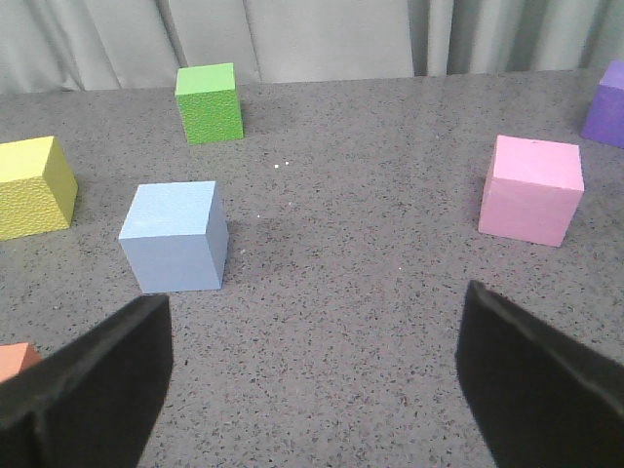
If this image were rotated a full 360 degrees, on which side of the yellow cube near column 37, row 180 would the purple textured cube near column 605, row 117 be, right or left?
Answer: Right
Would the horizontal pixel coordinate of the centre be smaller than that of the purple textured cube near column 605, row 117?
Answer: Yes
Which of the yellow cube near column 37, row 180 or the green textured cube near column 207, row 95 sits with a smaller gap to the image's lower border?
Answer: The yellow cube
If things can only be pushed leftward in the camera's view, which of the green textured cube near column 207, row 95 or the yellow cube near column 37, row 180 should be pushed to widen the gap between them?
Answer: The yellow cube
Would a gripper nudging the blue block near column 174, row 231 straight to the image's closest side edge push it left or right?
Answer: Left
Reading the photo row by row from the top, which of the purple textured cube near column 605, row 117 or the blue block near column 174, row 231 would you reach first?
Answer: The purple textured cube
